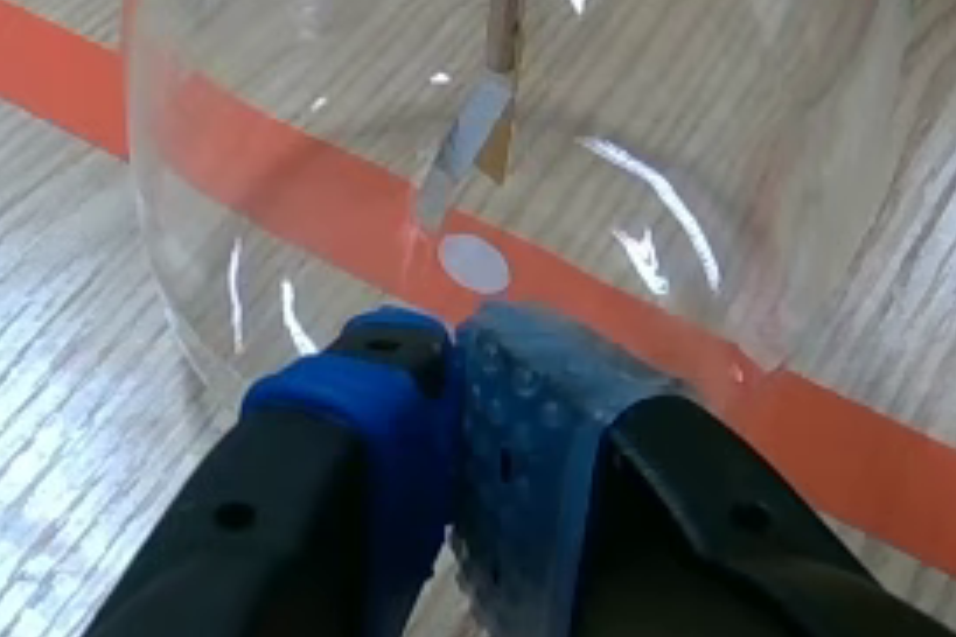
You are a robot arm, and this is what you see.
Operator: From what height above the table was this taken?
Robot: 16.3 cm
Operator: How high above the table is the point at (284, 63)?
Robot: 6.4 cm
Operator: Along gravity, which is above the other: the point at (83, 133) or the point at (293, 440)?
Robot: the point at (293, 440)
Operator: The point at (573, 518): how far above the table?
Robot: 6.0 cm
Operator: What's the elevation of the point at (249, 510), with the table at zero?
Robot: 7.0 cm
